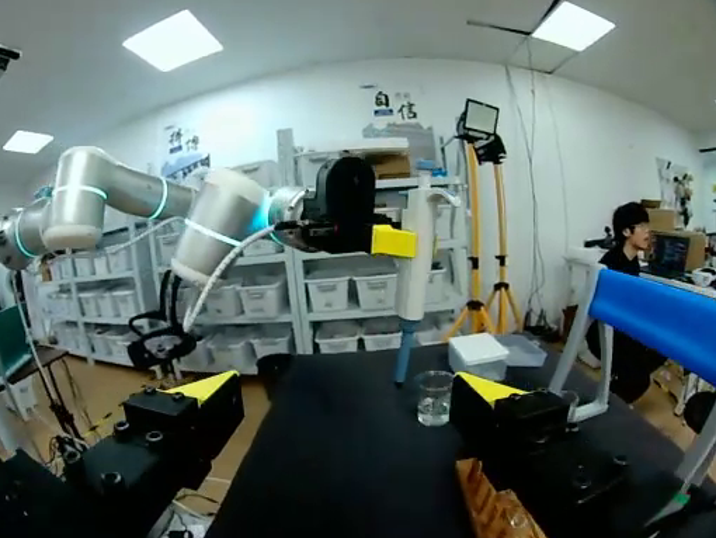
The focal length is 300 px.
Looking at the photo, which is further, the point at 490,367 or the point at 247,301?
the point at 247,301

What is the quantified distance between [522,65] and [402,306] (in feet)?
10.341

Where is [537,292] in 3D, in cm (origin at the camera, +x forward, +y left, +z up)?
(238.1, -165.8, -21.6)

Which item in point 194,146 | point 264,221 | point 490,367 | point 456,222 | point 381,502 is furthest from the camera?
point 194,146

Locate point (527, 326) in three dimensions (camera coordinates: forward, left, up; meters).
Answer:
(2.427, -1.594, -0.535)

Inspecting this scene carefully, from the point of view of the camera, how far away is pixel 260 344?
2.017 meters

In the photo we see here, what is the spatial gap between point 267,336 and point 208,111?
213.7 cm

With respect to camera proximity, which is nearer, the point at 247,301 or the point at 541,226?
the point at 247,301

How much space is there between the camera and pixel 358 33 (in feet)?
5.806

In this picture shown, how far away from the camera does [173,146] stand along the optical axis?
231.3 cm

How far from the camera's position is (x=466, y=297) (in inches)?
80.70

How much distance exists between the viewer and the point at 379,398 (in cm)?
55.8

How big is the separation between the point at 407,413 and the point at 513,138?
2.603 m

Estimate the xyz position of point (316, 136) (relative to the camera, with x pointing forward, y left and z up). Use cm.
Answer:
(228.3, 33.8, 110.0)

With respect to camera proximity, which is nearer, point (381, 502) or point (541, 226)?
point (381, 502)

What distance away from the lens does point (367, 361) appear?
0.733 meters

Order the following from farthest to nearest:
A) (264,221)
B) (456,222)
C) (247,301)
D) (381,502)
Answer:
(456,222)
(247,301)
(264,221)
(381,502)

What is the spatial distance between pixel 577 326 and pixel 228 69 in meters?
2.864

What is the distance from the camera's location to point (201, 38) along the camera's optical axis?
4.638ft

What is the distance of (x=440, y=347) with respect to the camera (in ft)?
2.517

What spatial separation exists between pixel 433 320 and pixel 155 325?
7.373ft

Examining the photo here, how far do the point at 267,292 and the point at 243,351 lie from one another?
1.666ft

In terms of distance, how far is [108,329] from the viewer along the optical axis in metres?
2.202
